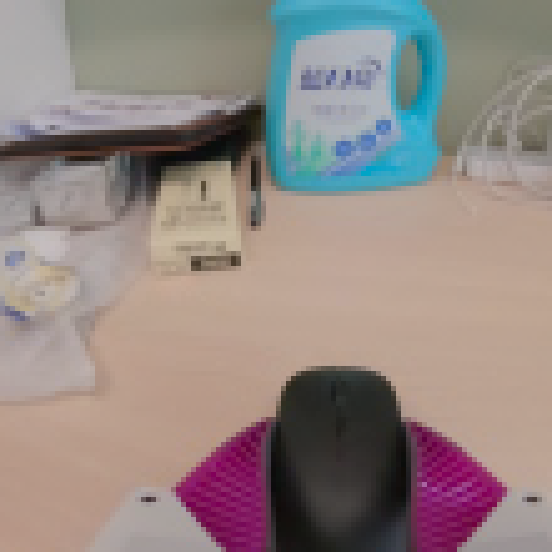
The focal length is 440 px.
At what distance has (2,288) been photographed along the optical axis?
288mm

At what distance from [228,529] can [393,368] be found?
7.67 inches

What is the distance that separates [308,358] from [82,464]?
15.7cm

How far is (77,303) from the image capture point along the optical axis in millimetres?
296

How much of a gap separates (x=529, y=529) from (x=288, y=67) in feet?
1.262

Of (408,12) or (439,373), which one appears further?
(408,12)

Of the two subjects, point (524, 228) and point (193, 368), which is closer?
point (193, 368)

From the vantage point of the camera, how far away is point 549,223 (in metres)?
0.380

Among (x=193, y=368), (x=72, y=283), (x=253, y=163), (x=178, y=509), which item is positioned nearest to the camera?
(x=178, y=509)

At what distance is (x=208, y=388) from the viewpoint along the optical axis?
26.3 cm

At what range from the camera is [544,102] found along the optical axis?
0.420 m

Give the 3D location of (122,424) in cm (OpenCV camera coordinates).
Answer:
(-9.5, 8.9, 24.4)

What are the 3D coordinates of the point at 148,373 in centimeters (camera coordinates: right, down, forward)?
(-8.5, 6.3, 27.5)

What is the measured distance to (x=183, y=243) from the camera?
336 mm

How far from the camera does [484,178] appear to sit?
0.442 m

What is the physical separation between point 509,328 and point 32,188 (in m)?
0.448

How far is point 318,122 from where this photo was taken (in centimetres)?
39.0

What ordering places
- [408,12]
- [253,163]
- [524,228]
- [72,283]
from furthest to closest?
[253,163] > [524,228] > [408,12] > [72,283]

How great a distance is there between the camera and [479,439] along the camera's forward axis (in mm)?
218

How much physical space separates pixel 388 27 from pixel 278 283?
0.802ft

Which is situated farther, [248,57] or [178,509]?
[248,57]

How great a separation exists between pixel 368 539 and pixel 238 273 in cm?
25.5

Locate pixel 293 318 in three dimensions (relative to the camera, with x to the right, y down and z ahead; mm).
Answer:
(12, 30, 305)
